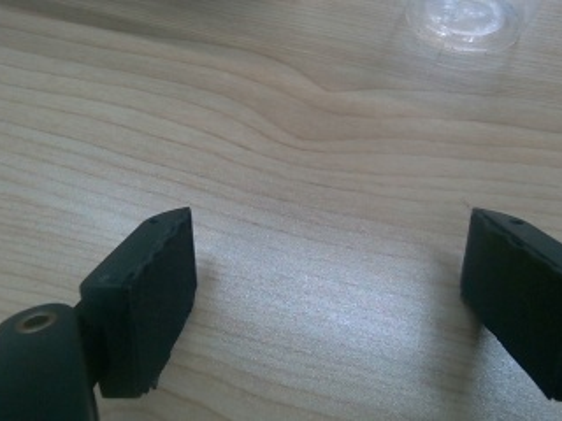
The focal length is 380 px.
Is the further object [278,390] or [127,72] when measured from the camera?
[127,72]

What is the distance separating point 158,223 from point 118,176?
2.07 inches

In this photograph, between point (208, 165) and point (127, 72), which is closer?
point (208, 165)

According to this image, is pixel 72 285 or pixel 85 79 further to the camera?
pixel 85 79

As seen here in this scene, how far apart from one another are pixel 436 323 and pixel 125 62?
0.477 ft

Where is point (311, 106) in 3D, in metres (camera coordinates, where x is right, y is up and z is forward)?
(0.011, 0.038, 0.137)

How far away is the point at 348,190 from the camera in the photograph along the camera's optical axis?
0.392ft

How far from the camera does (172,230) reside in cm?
8.0

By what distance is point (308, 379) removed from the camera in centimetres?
9.4

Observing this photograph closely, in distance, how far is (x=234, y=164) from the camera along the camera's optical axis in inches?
4.97

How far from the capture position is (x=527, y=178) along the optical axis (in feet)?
0.390

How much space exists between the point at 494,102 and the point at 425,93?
0.081 feet

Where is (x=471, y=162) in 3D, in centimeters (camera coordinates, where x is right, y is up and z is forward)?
(6.3, 1.6, 12.3)

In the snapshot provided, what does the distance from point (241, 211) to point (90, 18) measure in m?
0.120

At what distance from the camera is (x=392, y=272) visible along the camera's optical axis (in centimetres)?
10.6

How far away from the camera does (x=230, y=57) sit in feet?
0.497

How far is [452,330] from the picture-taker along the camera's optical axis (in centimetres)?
9.8
